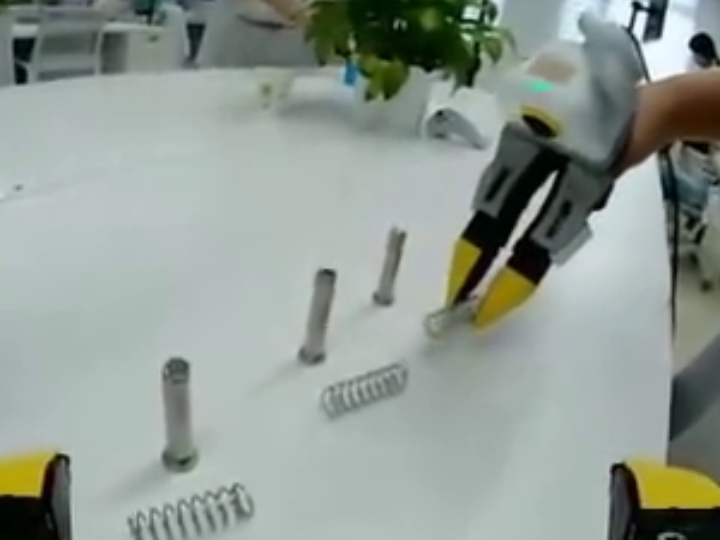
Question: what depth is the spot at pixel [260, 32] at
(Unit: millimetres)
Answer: 1419 mm

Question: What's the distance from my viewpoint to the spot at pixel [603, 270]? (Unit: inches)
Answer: 19.6 in

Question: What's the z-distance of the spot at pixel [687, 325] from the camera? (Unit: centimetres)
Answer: 214.1 cm

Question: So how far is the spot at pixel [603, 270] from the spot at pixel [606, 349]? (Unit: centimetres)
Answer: 16.4 cm

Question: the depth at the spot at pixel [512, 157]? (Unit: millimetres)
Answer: 318 mm

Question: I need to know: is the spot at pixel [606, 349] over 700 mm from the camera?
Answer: nope

